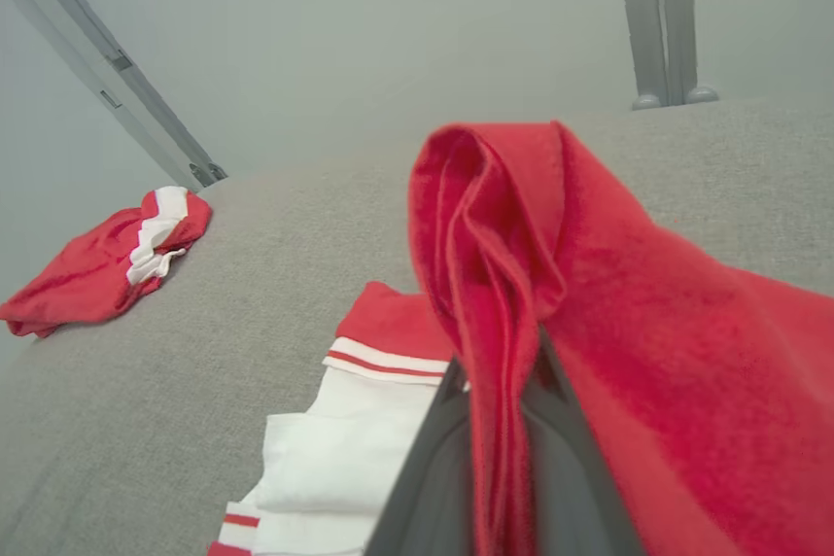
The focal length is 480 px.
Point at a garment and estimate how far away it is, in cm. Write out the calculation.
Position in the image: (110, 266)
Endpoints: (15, 334), (204, 201)
Span in the image = √((204 - 15)² + (334 - 201)²) = 231 px
Physical span ≈ 21.7 cm
Depth = focal length × physical span / span in the image = 480 × 21.7 / 231 = 45.1 cm
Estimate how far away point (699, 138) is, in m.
0.31
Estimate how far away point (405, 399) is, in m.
0.21
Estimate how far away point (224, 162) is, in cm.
108.5
